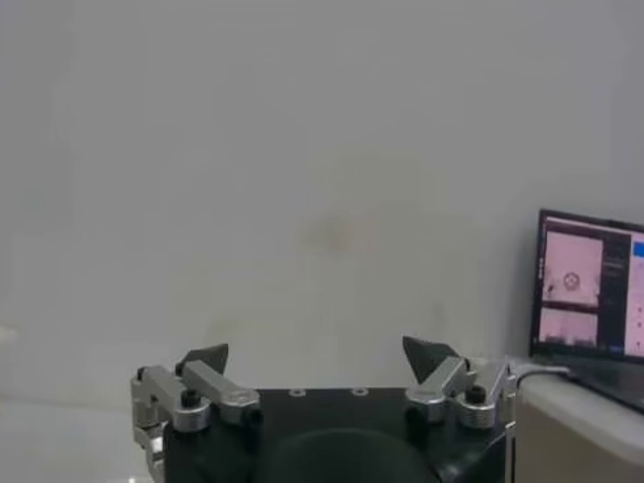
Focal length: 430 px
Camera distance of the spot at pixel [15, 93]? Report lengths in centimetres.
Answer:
65.0 centimetres
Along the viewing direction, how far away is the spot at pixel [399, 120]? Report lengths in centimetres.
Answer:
73.9 centimetres
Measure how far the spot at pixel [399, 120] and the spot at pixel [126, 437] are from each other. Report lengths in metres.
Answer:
0.637 metres
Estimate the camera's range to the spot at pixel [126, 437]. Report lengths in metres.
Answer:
0.561 metres
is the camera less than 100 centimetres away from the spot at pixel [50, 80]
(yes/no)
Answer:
yes
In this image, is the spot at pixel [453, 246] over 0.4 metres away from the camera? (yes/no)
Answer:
yes
